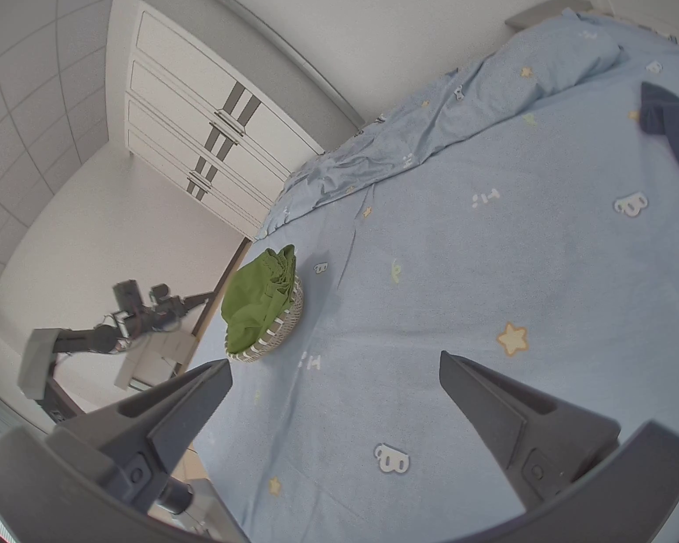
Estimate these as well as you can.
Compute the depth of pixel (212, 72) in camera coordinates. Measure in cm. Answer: About 87.5 centimetres.
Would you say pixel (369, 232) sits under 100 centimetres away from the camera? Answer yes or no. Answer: Yes.
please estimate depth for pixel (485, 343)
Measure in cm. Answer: Estimated at 24.2 centimetres.
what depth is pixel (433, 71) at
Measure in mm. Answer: 1018 millimetres, roughly.
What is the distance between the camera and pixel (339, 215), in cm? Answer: Roughly 69.6 centimetres from the viewpoint.
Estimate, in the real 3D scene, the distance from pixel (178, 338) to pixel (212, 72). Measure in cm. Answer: Around 309.9 centimetres.
